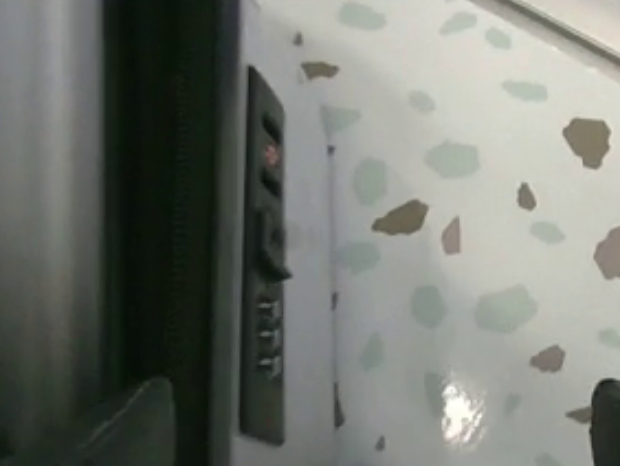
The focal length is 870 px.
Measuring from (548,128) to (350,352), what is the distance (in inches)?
4.03

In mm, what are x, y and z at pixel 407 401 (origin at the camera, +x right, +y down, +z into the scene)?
(32, 55, 280)

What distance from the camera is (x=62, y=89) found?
16.0 centimetres

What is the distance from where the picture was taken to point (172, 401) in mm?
151

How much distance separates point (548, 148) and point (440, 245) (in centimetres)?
4.9

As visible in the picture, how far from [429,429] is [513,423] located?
2.7cm

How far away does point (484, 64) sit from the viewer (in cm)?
31.1

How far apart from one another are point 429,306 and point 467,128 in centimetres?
6.6

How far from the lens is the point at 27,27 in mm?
157

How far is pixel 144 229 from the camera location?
0.552 ft

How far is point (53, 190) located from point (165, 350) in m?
0.034

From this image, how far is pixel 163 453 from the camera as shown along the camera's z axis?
14.4 cm

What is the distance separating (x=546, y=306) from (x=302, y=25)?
0.150 metres

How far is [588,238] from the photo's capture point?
0.905 ft

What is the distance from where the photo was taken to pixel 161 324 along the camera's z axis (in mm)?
162

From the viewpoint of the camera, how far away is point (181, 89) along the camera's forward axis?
0.176 metres

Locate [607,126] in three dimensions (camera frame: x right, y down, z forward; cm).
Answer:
(10.0, -3.6, 28.6)

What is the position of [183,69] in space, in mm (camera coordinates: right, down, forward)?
(-25, -32, 178)
